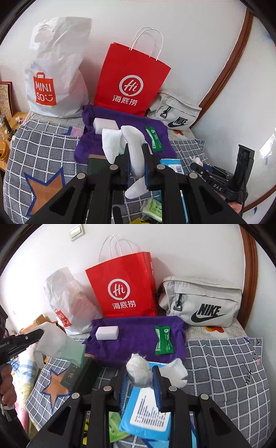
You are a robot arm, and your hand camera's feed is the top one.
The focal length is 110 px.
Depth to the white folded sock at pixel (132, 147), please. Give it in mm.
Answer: about 103 mm
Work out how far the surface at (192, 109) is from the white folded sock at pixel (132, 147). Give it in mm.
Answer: about 550 mm
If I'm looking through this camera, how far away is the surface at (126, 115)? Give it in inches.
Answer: about 17.1 in
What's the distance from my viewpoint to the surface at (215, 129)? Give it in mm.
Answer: about 603 mm
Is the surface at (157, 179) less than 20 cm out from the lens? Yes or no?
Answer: yes
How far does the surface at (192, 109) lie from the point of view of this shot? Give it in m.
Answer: about 0.539 m
